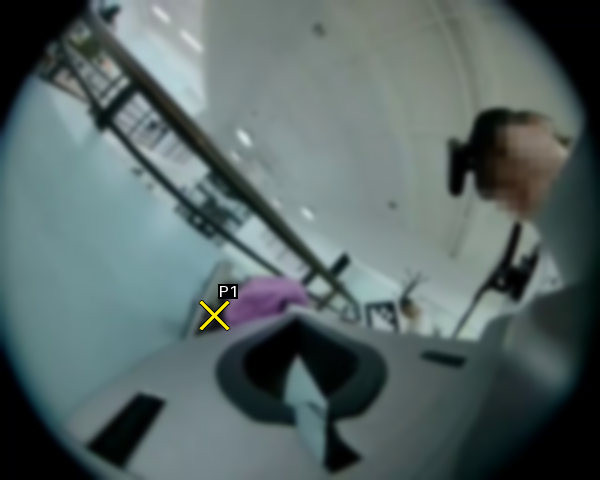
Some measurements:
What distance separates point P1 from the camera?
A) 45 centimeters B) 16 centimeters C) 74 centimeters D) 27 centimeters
B
